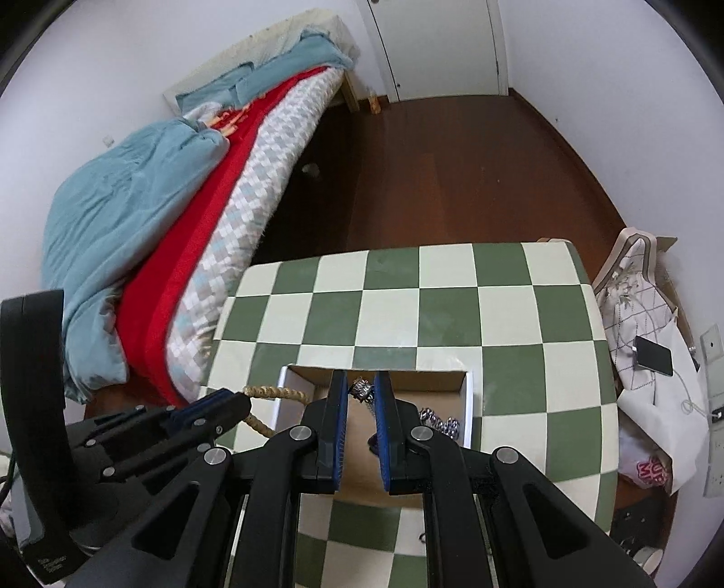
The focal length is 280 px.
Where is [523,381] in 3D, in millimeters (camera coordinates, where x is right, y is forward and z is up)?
(174, 255, -79)

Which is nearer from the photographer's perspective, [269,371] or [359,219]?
[269,371]

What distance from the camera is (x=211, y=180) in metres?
0.620

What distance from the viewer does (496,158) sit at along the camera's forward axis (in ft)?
3.511

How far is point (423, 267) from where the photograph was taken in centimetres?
35.9

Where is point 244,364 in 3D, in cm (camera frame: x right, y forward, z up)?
(-16.4, 36.4, -8.0)

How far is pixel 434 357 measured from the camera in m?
0.299

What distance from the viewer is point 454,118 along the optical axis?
1.338 m

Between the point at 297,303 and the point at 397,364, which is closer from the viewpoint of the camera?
the point at 397,364

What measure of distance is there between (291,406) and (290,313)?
153 millimetres

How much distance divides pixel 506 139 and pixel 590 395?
4.686 feet

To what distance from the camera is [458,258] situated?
351 millimetres

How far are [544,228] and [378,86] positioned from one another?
5.172ft

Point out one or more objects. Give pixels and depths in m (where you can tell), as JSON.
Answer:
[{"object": "silver charm", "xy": [441, 425]}, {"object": "tan beaded bracelet", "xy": [266, 393]}, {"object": "green-and-cream checked table", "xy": [453, 299], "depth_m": 0.326}, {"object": "open cardboard box", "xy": [469, 410], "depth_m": 0.200}]

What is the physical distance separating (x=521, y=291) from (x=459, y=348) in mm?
109

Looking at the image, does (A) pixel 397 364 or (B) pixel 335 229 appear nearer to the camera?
(A) pixel 397 364

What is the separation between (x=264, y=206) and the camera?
597mm

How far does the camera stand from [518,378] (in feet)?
0.846
